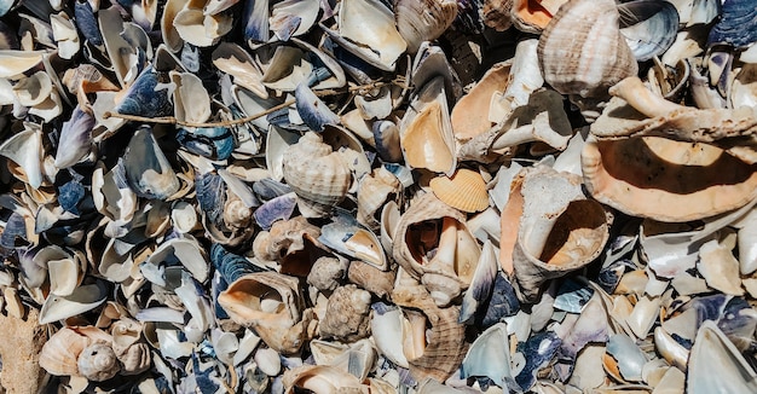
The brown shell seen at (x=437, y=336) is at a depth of 47.0cm.
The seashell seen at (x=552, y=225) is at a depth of 42.5cm.
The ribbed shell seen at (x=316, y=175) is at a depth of 48.8cm.
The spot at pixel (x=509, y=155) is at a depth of 45.7cm.
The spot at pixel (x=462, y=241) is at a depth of 47.0cm.
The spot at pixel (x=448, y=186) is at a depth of 46.6cm.
